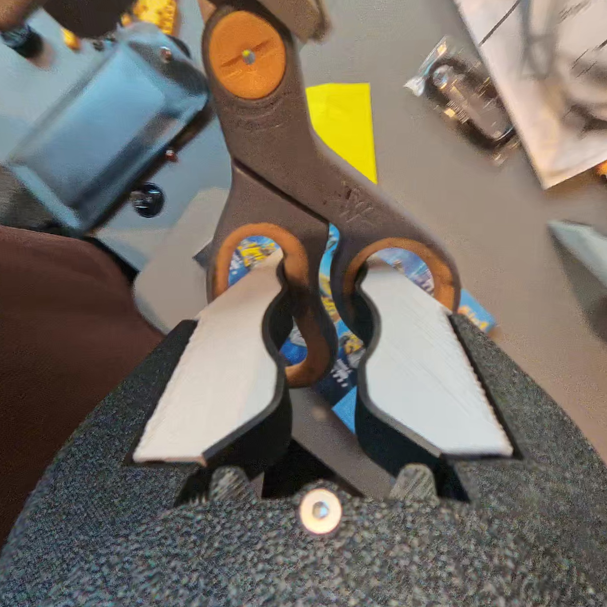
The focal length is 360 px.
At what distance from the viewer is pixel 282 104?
0.084 metres

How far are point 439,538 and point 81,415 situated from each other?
19.1 centimetres

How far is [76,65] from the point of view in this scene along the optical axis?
0.364 m

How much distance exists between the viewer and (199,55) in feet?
1.144

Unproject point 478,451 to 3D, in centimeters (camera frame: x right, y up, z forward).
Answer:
(3.2, -2.6, 6.4)

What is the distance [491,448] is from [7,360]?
0.201 metres

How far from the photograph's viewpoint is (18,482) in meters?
0.155

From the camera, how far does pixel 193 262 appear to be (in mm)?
277

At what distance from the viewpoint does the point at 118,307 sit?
0.266 m

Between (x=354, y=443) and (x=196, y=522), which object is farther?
(x=354, y=443)

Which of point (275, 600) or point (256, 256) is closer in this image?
point (275, 600)

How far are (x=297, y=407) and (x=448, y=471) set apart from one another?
21.6 cm

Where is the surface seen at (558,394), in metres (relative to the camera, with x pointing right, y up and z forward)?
(0.179, -0.061, 0.243)

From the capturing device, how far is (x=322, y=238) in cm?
10.5

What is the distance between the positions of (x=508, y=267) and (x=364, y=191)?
0.632ft

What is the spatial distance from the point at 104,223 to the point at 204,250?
0.563ft

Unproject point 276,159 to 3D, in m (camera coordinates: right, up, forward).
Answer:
(-0.006, 0.038, 0.092)

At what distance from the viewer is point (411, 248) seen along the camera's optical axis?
0.108 m

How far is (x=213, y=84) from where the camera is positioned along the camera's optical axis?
0.271 feet
